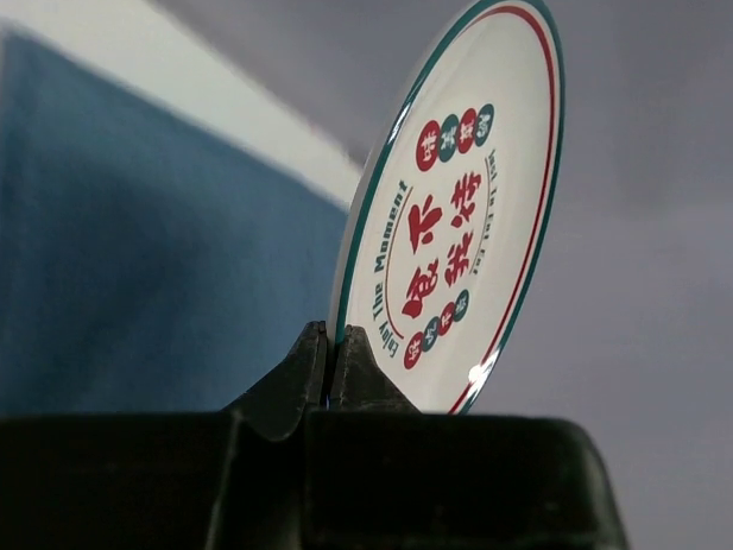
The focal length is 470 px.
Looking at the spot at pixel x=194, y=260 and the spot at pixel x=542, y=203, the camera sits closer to the spot at pixel x=542, y=203.
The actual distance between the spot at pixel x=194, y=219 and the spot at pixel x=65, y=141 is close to 0.10 m.
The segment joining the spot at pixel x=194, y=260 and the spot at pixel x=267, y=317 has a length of 0.10 m.
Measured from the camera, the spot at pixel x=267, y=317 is 0.43 m away.
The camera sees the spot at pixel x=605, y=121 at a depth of 0.51 m.
